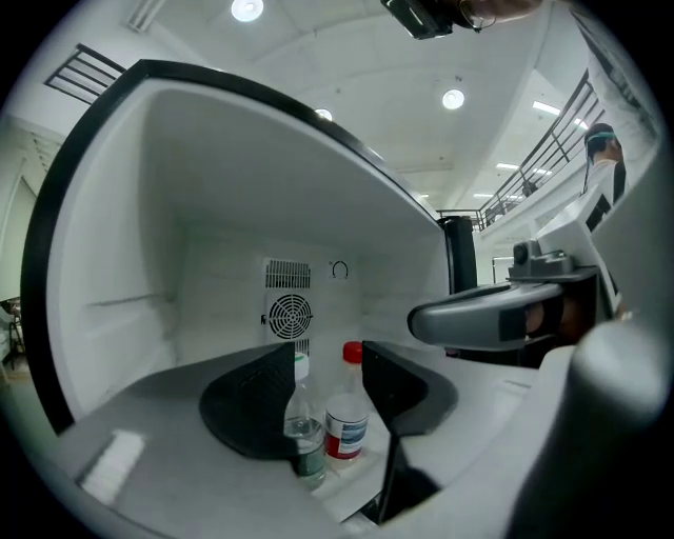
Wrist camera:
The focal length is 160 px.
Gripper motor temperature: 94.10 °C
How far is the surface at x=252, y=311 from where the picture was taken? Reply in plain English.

232 mm.

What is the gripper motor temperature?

The gripper motor temperature is 94.10 °C.

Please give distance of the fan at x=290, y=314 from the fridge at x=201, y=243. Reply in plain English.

Approximately 178 mm.

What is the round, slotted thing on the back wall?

It is a fan grille.

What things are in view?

In view are an open fridge with two bottles and a fan grille inside, black gripper fingers, a grey robot part, ceiling lights, railings and a person.

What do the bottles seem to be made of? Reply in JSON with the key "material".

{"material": "clear plastic"}

